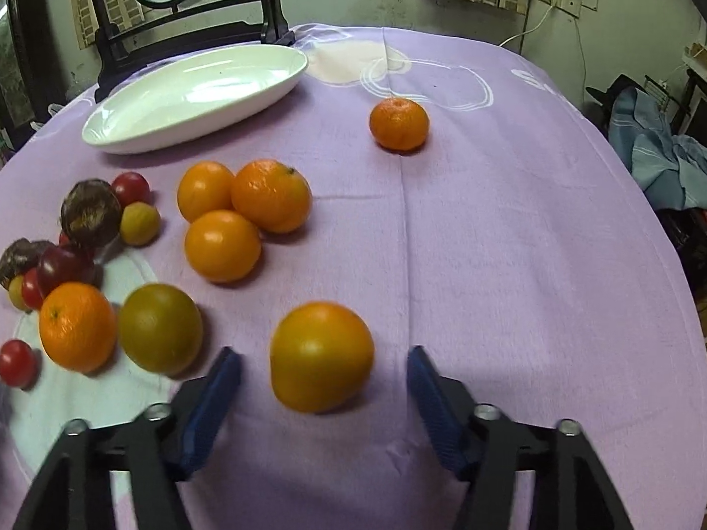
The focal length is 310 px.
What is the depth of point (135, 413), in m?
0.110
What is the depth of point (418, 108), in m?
0.188
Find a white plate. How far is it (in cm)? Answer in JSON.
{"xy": [193, 98], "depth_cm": 28.6}
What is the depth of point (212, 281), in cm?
14.9
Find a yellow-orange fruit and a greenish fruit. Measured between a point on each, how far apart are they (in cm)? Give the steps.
Yellow-orange fruit: pixel (321, 356), depth: about 9.4 cm
Greenish fruit: pixel (161, 328), depth: about 10.2 cm
Gap in the image plane: about 6.0 cm
Depth gap = 10.2 - 9.4 = 0.8 cm
Total distance = sqrt(gap in the image plane^2 + depth gap^2) = sqrt(6.0^2 + 0.8^2) = 6.1 cm
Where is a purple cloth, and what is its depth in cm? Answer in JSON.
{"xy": [497, 258], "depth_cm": 14.5}
